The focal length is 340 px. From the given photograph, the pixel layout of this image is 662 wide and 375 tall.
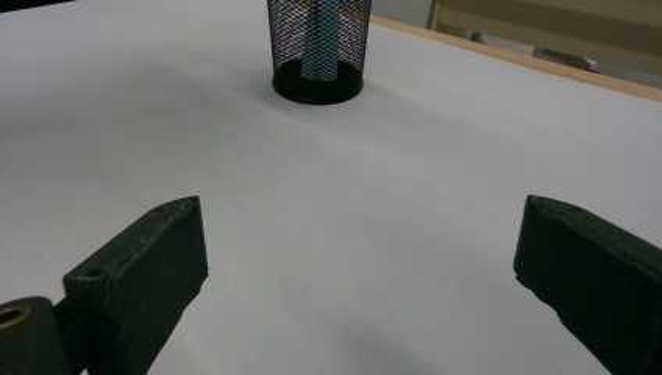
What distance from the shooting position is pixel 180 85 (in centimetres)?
30.6

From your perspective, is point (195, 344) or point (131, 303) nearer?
point (131, 303)

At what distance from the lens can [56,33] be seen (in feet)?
1.265

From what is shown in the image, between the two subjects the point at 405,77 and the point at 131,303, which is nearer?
the point at 131,303

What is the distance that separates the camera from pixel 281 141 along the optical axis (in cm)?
24.8

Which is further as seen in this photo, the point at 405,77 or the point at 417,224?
the point at 405,77

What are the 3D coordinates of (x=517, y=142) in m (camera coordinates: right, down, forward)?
(0.142, -0.033, 0.255)

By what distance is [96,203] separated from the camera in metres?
0.197

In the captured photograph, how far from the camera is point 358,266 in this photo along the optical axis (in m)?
0.172

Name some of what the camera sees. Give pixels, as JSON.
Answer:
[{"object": "mesh cup", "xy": [317, 50]}]

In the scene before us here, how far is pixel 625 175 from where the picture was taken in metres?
0.230

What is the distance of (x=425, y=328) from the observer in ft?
0.490

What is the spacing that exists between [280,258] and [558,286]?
4.90 inches

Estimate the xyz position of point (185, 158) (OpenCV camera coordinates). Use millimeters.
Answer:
(-99, -19, 230)

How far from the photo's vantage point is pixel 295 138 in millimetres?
251

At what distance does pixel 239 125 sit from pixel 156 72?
0.423 ft

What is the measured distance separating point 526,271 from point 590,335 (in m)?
0.019

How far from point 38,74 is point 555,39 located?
144.1 cm
